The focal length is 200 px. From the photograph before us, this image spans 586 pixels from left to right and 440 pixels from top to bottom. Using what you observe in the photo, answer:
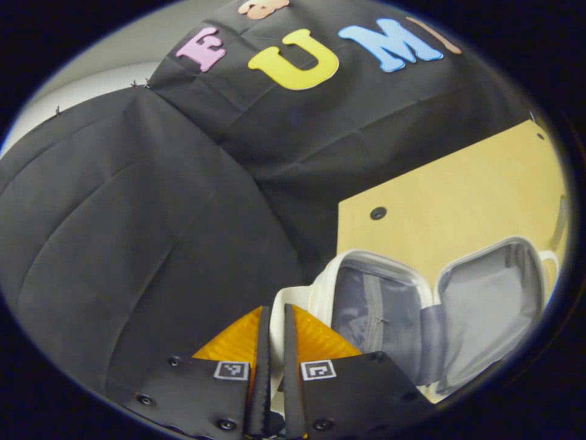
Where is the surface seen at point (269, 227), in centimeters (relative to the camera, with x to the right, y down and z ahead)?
(-13.6, 4.6, 112.5)

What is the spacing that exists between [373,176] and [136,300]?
1.164m

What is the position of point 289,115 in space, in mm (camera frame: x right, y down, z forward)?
(-9, -558, 803)

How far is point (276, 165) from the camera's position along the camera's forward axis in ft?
3.393

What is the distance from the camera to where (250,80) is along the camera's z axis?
68.8 cm

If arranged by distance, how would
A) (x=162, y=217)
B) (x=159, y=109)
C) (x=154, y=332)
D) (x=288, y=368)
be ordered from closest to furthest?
(x=288, y=368) < (x=154, y=332) < (x=162, y=217) < (x=159, y=109)

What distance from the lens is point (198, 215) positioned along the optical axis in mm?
779

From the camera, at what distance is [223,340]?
0.079 metres

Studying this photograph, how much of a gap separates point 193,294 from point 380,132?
1095mm

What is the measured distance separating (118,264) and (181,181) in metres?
0.513

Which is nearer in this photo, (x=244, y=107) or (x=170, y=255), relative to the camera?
(x=170, y=255)

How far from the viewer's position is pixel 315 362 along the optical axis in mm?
61

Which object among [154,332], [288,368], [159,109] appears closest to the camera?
[288,368]

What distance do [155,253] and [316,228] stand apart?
0.980 metres

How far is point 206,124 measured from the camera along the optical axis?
0.909 metres

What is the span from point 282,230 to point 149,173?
845 mm

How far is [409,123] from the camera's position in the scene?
0.664m

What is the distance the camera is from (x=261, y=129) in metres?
0.885

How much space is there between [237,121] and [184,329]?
1090 millimetres

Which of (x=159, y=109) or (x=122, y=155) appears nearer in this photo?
(x=122, y=155)

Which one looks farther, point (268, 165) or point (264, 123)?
point (268, 165)

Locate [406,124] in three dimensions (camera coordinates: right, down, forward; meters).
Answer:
(0.523, -0.489, 0.675)

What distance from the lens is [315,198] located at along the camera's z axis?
3.726 ft
